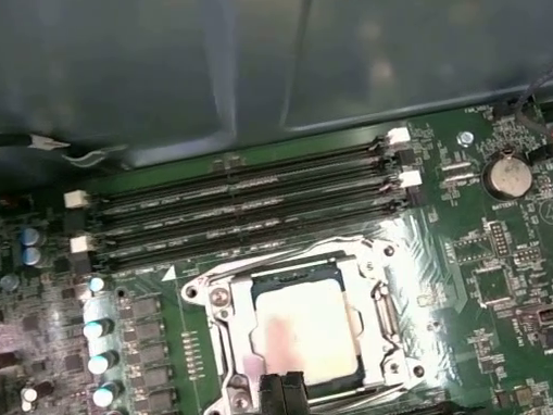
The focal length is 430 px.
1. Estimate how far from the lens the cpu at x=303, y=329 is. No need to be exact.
The cpu at x=303, y=329 has a depth from the camera of 19cm.
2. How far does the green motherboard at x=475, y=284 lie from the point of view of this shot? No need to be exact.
From where the picture was taken, the green motherboard at x=475, y=284 is about 21cm away.
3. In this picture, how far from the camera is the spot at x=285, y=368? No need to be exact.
Relative to the camera, the spot at x=285, y=368 sits at a depth of 19cm.
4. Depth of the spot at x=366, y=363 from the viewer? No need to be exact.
Along the camera's viewing axis, the spot at x=366, y=363 is 19cm out.
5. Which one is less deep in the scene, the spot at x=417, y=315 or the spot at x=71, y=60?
Comparing the spot at x=417, y=315 with the spot at x=71, y=60, the nearer to the camera is the spot at x=71, y=60.
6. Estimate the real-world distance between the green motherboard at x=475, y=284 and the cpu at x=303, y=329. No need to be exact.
A straight line from the green motherboard at x=475, y=284 to the cpu at x=303, y=329 would be 9cm long.
